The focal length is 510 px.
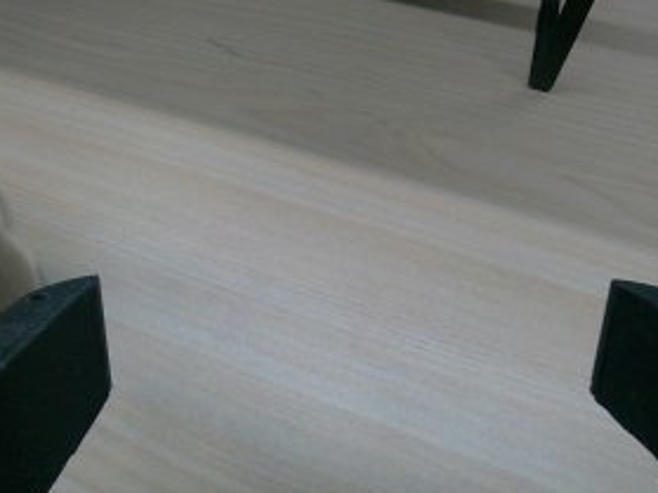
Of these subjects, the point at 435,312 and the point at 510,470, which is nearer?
the point at 510,470

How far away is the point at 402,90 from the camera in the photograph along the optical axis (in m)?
0.261

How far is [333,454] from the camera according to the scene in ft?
0.445

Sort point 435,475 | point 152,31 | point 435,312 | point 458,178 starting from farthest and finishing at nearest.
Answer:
1. point 152,31
2. point 458,178
3. point 435,312
4. point 435,475

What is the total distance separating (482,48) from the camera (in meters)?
0.301

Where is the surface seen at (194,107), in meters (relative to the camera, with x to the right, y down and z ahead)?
(-0.062, -0.064, 0.235)

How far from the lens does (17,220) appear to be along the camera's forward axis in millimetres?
176

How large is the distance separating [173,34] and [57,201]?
13.8 centimetres

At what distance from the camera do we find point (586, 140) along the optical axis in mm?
248

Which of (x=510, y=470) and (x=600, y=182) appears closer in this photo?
(x=510, y=470)

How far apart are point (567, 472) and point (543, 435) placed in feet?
0.036

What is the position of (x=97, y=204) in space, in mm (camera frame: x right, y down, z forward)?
(-87, -16, 187)

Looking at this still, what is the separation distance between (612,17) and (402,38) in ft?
0.509

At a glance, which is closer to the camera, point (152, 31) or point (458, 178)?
point (458, 178)

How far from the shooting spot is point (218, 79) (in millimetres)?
253

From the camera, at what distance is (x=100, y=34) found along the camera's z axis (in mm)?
272

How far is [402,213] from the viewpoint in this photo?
201mm

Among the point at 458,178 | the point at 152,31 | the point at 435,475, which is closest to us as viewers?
the point at 435,475

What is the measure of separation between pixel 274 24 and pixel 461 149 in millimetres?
140

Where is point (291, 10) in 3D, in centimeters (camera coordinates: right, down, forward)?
(-2.3, -14.3, 31.2)

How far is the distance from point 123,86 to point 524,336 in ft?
0.676

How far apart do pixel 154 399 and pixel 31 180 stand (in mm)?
109

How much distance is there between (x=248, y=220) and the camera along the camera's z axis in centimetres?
19.0
